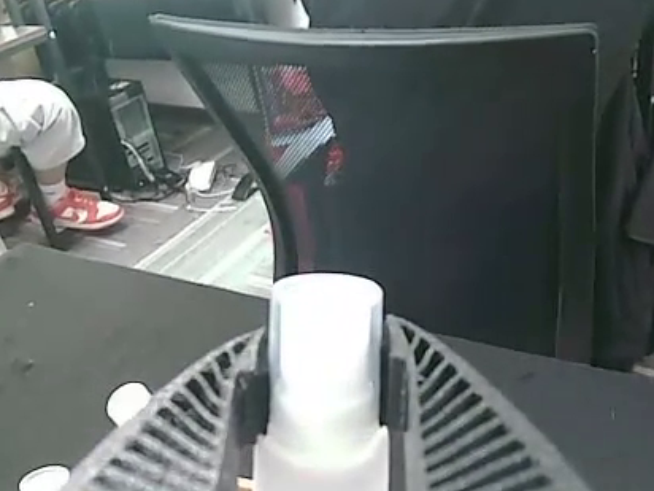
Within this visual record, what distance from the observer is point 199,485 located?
3.70 inches

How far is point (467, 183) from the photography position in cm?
66.1

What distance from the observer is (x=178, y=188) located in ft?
8.185

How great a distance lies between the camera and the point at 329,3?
0.688 m

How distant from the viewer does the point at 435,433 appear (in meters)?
0.103

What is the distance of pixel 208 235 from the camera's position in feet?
7.170

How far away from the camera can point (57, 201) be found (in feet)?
7.488

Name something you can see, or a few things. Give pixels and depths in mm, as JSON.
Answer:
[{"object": "office chair", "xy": [456, 183], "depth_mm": 664}]

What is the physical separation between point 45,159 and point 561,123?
1.858 meters

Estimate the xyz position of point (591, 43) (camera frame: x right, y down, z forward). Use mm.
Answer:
(199, -152, 528)

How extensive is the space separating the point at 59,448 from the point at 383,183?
363mm

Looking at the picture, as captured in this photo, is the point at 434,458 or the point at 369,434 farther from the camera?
the point at 369,434

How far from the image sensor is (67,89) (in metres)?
2.335

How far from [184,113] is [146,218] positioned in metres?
0.693

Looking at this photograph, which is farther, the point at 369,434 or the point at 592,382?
the point at 592,382

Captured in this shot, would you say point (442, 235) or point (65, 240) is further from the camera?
point (65, 240)

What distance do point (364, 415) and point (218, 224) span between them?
84.11 inches

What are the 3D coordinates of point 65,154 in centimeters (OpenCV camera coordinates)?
(-77.1, -26.9, 217.3)
